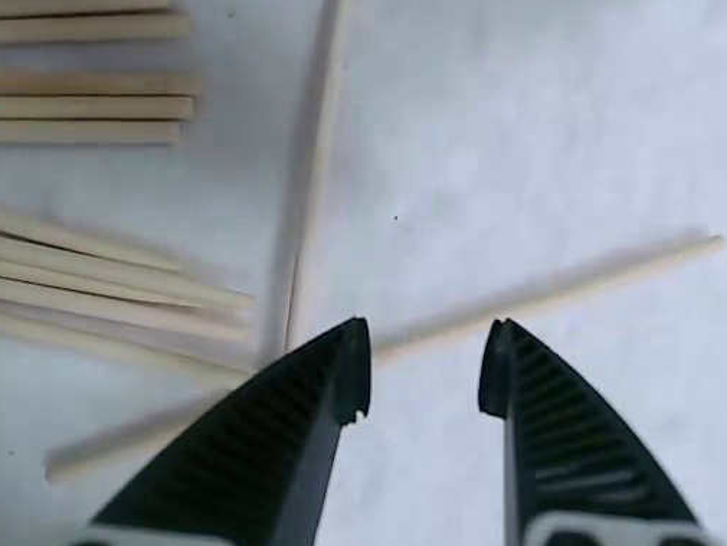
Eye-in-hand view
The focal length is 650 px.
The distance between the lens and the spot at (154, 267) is 17.5 centimetres.
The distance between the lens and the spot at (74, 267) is 17.5 centimetres.
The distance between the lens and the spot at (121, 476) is 18.3 centimetres.
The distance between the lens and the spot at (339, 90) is 16.9 centimetres.
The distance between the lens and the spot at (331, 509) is 18.5 centimetres.
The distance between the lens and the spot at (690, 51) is 16.7 centimetres.
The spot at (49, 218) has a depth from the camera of 17.3 centimetres.
